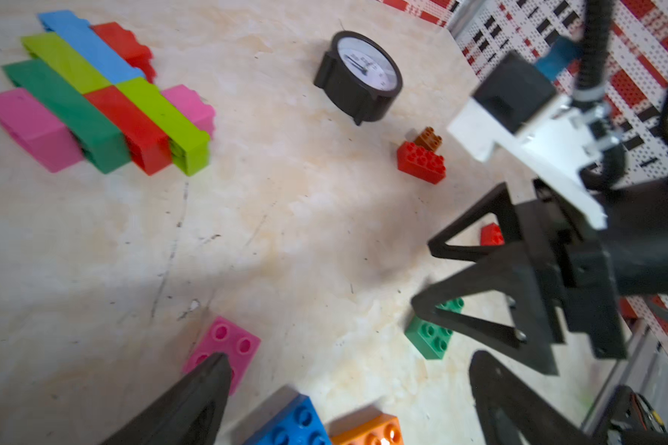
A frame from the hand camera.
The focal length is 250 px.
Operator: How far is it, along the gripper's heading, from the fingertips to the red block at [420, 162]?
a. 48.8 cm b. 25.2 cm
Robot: b
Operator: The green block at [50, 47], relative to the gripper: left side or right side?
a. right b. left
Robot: b
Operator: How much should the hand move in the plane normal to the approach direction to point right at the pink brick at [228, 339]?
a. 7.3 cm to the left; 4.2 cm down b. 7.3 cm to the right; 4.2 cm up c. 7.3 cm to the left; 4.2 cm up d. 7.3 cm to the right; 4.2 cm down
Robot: a
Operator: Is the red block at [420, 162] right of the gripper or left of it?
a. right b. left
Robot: a
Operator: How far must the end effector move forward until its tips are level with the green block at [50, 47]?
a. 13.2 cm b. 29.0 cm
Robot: a
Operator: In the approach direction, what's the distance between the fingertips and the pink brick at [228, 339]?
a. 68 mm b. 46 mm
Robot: b
